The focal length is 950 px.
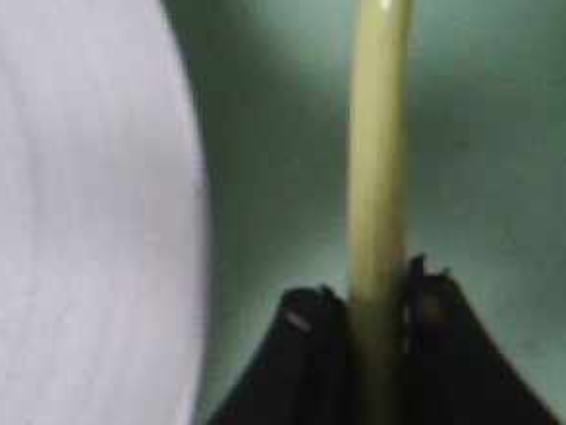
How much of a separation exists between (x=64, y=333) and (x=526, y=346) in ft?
0.288

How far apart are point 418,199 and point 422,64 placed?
2.6cm

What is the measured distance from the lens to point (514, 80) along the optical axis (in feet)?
0.567

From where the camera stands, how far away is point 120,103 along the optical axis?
0.568 ft

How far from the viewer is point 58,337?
19.1 cm

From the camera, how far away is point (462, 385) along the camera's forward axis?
88 mm

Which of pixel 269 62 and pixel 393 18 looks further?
pixel 269 62

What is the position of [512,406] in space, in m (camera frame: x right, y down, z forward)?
(0.021, 0.017, 0.086)

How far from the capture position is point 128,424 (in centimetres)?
17.7

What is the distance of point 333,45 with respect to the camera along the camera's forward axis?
6.92 inches

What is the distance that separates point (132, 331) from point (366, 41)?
8.7 cm

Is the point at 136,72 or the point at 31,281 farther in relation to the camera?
the point at 31,281

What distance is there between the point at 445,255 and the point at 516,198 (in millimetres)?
17

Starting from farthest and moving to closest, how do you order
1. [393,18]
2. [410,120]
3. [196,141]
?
[410,120], [196,141], [393,18]

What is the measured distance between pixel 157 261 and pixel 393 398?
8.3 cm

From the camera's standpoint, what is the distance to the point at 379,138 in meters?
0.111

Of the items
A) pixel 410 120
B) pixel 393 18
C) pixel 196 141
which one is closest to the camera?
pixel 393 18

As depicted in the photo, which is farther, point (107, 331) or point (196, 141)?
point (107, 331)

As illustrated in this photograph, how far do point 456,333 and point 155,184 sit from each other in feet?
0.276

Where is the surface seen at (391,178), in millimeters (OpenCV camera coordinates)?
(13, -4, 111)

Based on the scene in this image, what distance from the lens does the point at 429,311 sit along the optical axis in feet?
0.338

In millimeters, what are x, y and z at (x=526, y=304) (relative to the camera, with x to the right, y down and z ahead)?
(46, 17, 180)

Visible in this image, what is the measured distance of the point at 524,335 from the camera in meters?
0.181
